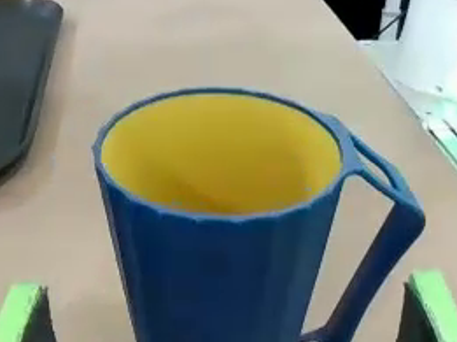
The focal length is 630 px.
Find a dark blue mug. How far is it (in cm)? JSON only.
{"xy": [221, 181], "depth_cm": 23.9}
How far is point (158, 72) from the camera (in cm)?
51.5
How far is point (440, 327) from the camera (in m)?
0.12
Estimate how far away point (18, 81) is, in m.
0.49
